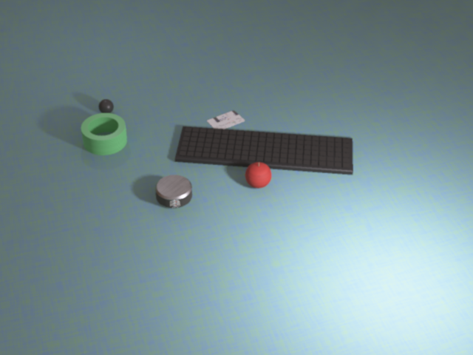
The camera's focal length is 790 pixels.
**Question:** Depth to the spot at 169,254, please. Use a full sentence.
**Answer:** Seen from the camera, the spot at 169,254 lies at a depth of 6 feet.

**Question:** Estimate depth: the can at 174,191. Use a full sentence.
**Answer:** From the lens, the can at 174,191 is about 6 feet away.

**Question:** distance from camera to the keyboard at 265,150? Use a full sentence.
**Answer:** The camera is separated from the keyboard at 265,150 by 6 feet.

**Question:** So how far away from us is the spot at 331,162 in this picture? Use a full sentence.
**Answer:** The spot at 331,162 sits 6 feet from the camera.

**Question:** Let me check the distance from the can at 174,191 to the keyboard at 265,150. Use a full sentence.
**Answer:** The vector from the can at 174,191 to the keyboard at 265,150 has a length of 1 foot.

